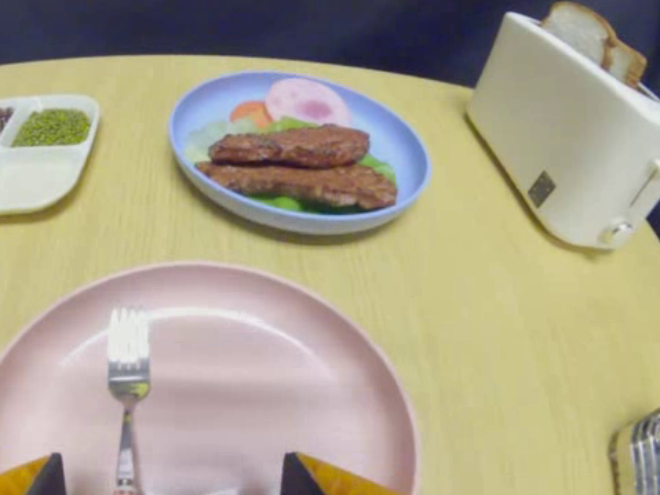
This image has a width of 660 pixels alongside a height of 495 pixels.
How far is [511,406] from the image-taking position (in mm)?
252

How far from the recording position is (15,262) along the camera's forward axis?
0.222 metres

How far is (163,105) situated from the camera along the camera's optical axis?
0.377 m

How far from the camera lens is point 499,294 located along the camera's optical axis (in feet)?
1.049

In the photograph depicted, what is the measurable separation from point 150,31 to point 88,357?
20.53 inches

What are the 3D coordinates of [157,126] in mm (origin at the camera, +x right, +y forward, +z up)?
(-142, 352, 124)

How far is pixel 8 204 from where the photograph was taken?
0.228 meters

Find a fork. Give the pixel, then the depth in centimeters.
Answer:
(126,473), 15.1 centimeters

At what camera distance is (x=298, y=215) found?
265 mm

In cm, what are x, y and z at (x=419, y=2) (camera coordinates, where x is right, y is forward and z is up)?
(17.3, 57.0, 42.0)

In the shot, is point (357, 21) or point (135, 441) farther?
point (357, 21)

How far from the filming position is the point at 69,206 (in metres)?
0.266

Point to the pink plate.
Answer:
[285,377]

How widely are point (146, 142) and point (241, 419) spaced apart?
261mm

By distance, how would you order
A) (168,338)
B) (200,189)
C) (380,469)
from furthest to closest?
(200,189), (168,338), (380,469)

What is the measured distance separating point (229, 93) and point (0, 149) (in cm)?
20.7

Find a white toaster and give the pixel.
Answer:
(575, 135)

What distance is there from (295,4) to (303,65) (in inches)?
5.07

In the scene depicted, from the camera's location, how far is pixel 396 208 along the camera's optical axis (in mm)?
295

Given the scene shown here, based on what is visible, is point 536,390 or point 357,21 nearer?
point 536,390
